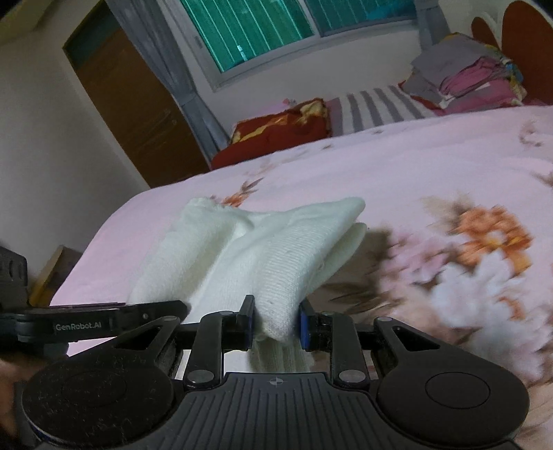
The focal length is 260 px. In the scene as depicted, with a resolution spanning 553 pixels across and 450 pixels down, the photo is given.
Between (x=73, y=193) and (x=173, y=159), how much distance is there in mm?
988

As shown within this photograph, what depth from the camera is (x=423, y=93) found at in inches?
41.41

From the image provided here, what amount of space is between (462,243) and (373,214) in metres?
0.112

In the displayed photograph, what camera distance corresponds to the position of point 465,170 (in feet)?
0.870

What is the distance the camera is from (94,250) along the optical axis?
576mm

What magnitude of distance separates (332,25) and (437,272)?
1.800 meters

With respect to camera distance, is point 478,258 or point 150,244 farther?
point 150,244

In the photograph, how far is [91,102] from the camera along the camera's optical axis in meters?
1.746

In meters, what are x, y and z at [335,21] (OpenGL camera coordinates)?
(0.388, 1.449, -1.217)

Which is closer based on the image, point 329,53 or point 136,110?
point 329,53

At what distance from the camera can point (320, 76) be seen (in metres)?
1.483

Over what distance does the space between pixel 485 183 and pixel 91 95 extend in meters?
2.826

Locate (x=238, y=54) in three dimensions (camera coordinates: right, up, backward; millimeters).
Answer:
(-281, 1339, -1503)

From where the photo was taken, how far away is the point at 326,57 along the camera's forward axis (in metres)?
1.384

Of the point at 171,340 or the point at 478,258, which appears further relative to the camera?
the point at 478,258

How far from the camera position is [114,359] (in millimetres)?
53

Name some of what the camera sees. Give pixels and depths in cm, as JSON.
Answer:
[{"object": "red patterned pillow", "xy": [280, 131], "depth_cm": 114.4}, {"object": "pink flowered bedsheet", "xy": [396, 165], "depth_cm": 33.0}, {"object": "wooden door", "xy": [130, 103], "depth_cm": 173.9}, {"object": "striped sheet", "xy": [373, 103], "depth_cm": 123.5}]

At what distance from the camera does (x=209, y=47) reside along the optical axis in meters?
1.472
